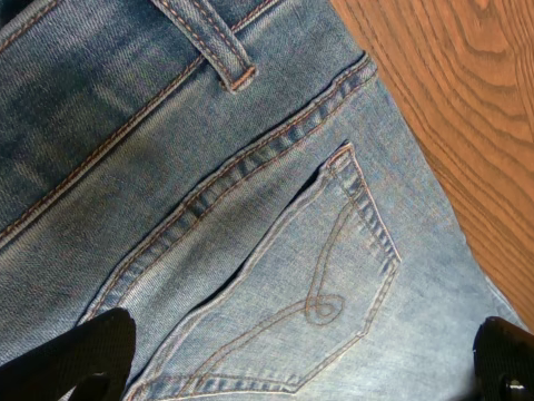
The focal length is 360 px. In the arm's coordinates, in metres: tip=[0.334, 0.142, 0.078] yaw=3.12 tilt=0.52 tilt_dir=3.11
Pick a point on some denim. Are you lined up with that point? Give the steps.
Denim: at (198, 189)
Where the gripper would land: (210, 202)
Gap right in the picture ≈ -0.004 m
Gap up in the picture ≈ 0.007 m
Picture right, in the arm's axes = (cos(yaw), sin(yaw)) = (cos(3.12), sin(3.12)) = (-1.000, 0.022)
Picture up, in the arm's axes = (-sin(yaw), cos(yaw)) = (-0.022, -1.000)
Move = gap right · picture right + gap up · picture up = -0.004 · (-1.000, 0.022) + 0.007 · (-0.022, -1.000) = (0.004, -0.007) m
Goal = tip + move = (0.334, 0.142) + (0.004, -0.007) = (0.338, 0.135) m
Distance to move = √(0.004² + (-0.007)²) = 0.008 m
Lined up (within 0.02 m)? 0.008 < 0.02, so yes
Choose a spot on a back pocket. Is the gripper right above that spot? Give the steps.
Back pocket: at (292, 313)
Where the gripper would land: (210, 202)
Gap right in the picture ≈ 0.040 m
Gap up in the picture ≈ -0.084 m
Picture right, in the arm's axes = (cos(yaw), sin(yaw)) = (cos(3.12), sin(3.12)) = (-1.000, 0.022)
Picture up, in the arm's axes = (-sin(yaw), cos(yaw)) = (-0.022, -1.000)
Move = gap right · picture right + gap up · picture up = 0.040 · (-1.000, 0.022) + (-0.084) · (-0.022, -1.000) = (-0.038, 0.085) m
Goal = tip + move = (0.334, 0.142) + (-0.038, 0.085) = (0.296, 0.227) m
Distance to move = √((-0.038)² + 0.085²) = 0.093 m
Lined up (within 0.02 m)? 0.093 ≥ 0.02, so no
